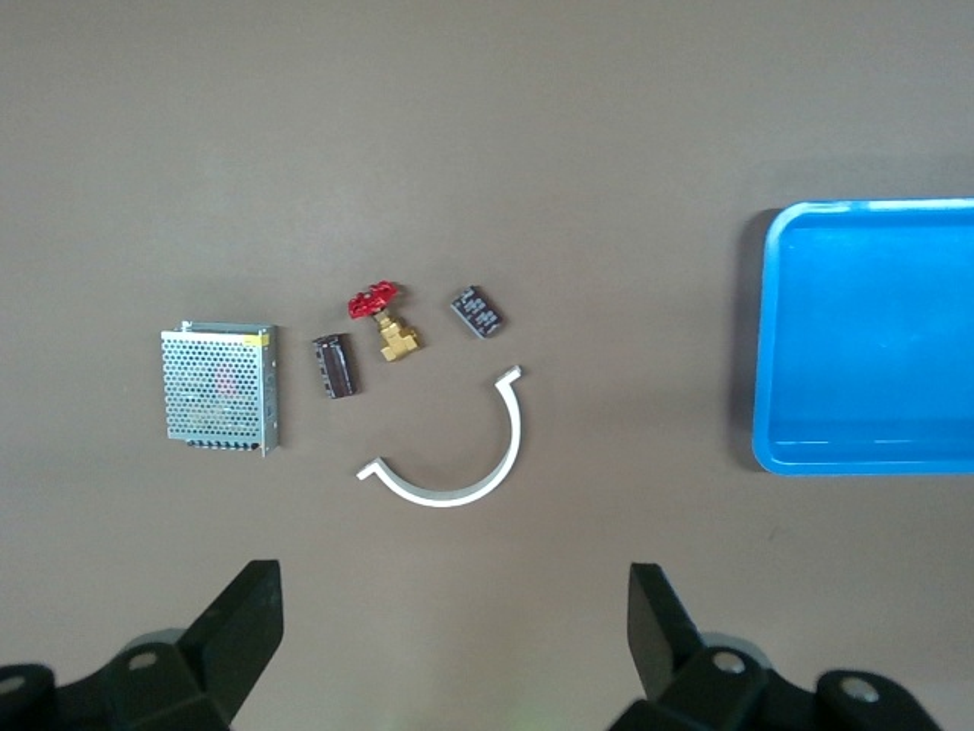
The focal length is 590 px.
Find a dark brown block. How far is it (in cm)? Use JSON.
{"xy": [335, 366], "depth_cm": 58.8}
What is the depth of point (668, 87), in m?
0.548
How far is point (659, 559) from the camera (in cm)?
63.9
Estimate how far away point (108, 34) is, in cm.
55.6
